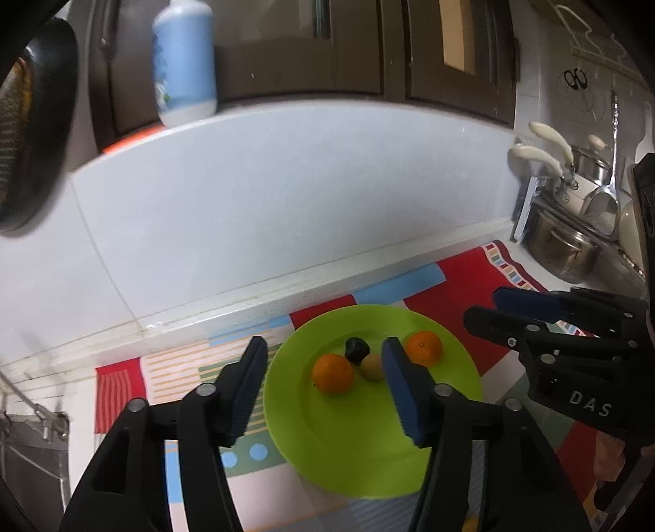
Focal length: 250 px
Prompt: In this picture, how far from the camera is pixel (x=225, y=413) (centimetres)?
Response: 7.1 cm or so.

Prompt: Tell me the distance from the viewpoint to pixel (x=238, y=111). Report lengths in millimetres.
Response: About 179 mm from the camera.

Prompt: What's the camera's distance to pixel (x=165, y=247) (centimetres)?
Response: Looks like 21.3 cm.

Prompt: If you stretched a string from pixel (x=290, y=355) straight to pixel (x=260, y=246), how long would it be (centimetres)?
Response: 12.0 cm or so.

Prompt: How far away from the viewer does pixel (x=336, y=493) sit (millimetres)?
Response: The camera is 155 mm from pixel (x=336, y=493).

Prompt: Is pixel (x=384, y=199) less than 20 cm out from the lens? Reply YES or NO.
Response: NO.

